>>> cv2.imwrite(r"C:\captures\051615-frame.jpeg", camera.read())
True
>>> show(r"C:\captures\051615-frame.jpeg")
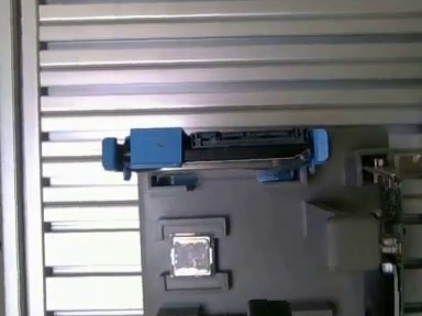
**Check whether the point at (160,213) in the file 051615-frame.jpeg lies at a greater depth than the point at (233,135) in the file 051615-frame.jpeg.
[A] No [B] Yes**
B

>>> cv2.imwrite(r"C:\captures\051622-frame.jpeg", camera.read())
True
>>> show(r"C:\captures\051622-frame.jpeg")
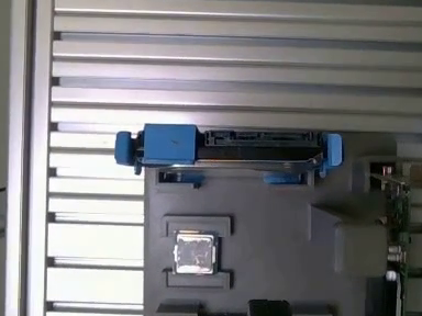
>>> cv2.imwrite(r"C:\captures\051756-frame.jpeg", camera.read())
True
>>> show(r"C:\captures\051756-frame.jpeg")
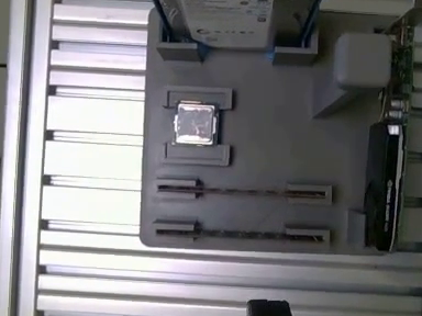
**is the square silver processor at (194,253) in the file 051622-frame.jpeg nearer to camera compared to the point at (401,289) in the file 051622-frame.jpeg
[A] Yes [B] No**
B

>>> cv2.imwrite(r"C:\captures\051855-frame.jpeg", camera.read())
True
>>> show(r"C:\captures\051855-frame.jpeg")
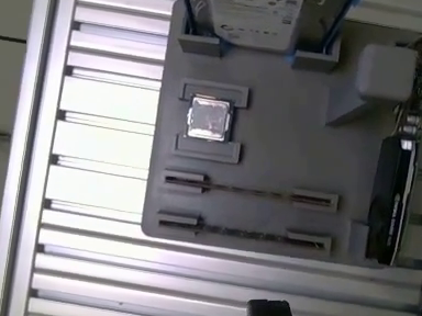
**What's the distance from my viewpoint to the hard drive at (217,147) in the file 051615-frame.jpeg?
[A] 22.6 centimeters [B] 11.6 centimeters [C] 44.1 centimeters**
A

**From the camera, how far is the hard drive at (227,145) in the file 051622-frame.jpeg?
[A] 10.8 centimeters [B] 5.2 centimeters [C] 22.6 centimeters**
C

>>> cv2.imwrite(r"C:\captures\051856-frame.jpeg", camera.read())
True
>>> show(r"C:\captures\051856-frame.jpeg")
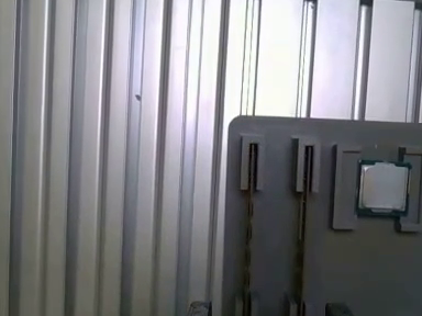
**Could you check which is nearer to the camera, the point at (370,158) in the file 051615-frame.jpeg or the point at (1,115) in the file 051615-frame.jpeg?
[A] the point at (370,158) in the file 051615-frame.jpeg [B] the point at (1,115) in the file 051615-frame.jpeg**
A

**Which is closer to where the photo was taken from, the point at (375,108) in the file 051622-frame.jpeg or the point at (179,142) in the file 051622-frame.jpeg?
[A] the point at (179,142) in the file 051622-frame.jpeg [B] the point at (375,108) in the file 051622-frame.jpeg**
A

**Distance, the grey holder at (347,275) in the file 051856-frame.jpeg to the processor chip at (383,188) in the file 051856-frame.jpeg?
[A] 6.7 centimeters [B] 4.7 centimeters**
A

